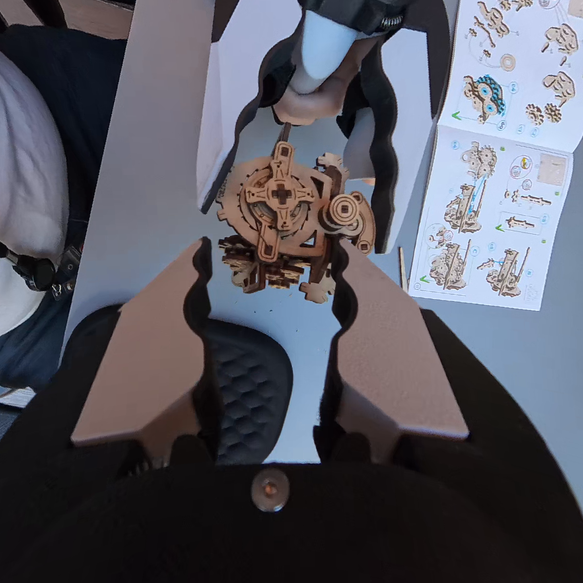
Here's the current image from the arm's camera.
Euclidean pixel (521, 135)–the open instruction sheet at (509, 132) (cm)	1.3
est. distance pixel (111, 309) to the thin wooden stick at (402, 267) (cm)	24.7
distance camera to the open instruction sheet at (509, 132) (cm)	28.9
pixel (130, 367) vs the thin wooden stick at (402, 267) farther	thin wooden stick at (402, 267)
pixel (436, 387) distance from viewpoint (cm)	7.4
